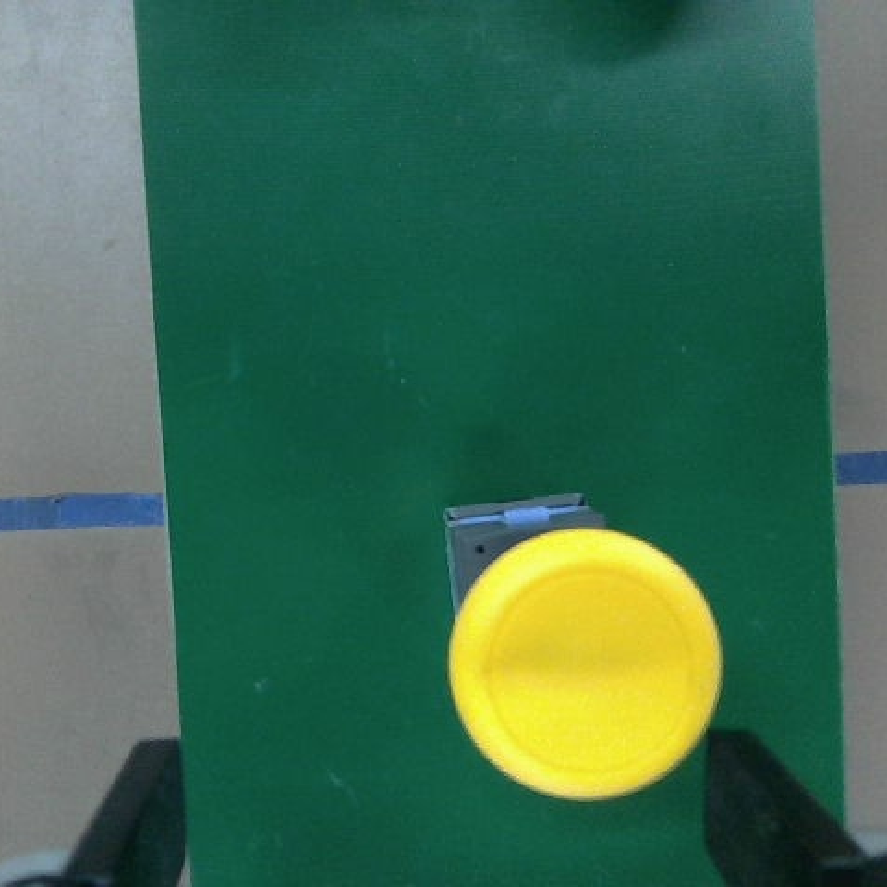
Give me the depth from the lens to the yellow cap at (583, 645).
Somewhere near 13.1 cm.
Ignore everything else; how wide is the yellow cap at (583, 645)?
Probably around 4.2 cm.
